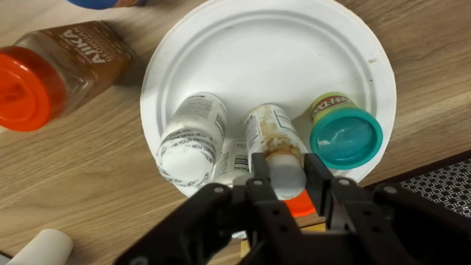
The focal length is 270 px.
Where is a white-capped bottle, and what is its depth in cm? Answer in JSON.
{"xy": [190, 149], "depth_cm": 17.7}
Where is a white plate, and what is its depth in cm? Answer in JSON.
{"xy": [257, 52], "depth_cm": 22.3}
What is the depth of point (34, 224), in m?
0.340
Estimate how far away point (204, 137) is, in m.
0.183
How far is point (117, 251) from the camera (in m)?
0.356
